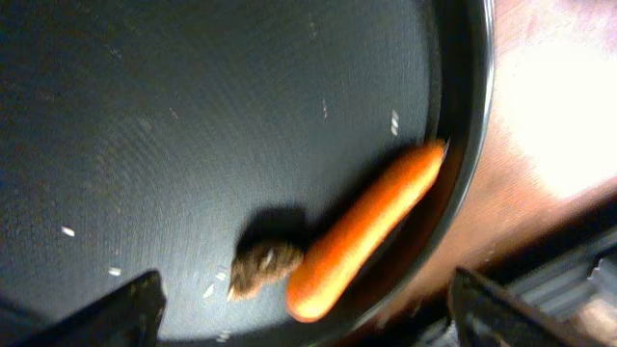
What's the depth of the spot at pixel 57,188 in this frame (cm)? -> 17.5 cm
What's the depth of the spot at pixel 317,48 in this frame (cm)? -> 14.9 cm
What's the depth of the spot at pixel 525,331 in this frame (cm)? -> 6.3 cm
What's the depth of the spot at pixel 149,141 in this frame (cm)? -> 16.5 cm
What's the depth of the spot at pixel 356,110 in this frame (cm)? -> 16.5 cm
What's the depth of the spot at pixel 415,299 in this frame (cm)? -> 24.4 cm
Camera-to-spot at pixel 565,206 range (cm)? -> 21.2 cm
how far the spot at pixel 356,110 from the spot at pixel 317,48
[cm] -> 3.7 cm
